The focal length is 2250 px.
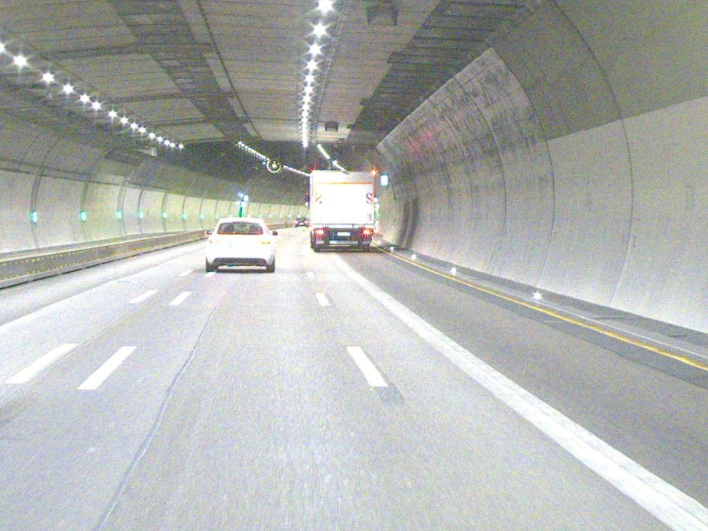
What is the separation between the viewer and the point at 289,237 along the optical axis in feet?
191

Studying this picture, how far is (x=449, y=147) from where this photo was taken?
3057 inches

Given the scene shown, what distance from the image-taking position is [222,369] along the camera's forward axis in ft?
70.6

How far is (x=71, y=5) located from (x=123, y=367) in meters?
20.1

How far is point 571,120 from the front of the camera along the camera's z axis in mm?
43364

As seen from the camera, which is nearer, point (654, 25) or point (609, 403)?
point (609, 403)

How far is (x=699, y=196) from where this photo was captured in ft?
103

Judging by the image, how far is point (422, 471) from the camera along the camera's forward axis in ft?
43.8

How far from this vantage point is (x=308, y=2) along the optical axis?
40032 millimetres

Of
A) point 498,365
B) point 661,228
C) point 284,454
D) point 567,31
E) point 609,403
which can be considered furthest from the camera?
point 567,31

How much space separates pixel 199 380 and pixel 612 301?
17.2m

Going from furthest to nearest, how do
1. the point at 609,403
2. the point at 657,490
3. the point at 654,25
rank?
the point at 654,25 > the point at 609,403 > the point at 657,490

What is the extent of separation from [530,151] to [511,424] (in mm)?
36272

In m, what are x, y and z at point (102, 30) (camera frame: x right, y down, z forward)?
(-5.16, -4.78, 45.95)

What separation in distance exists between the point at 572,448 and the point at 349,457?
5.34ft

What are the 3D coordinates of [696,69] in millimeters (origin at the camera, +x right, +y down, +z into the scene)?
(4492, -2559, 29586)

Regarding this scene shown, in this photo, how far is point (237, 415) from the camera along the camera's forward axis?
1693cm

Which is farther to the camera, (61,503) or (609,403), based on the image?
(609,403)

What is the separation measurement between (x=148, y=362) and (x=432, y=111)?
171 feet

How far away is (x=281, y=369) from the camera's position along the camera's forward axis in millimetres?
21536

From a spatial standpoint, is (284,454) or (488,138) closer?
(284,454)

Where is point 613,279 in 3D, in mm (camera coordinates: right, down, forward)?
(4344, 243, 37702)

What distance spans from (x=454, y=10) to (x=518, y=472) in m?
27.1
